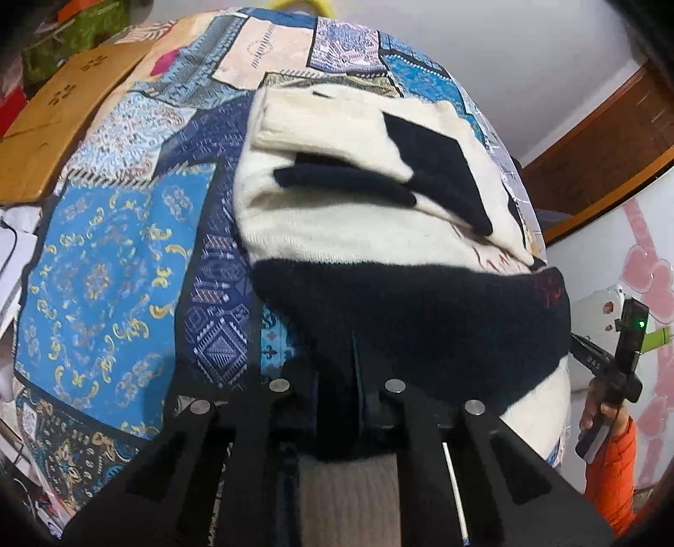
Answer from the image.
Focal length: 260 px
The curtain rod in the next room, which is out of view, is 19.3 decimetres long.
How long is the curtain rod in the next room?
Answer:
19.3 decimetres
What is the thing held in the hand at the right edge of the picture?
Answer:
It is a black handheld gripper device with a small green light on it.
Distance of the spot at pixel 155,87 from the lens?
Answer:
0.217 m or so.
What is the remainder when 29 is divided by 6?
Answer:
The remainder is 5.
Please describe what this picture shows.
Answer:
A partly folded cream and dark knitted garment lies on a patchwork-patterned cover, with black gripper parts in the foreground and an orange-sleeved hand holding a black device on the right.
ok so the spot at pixel 227,82 and the cream-and-navy knit sweater seen at 358,202, which one is further away from the camera in this shot
Answer:
The spot at pixel 227,82 is deeper.
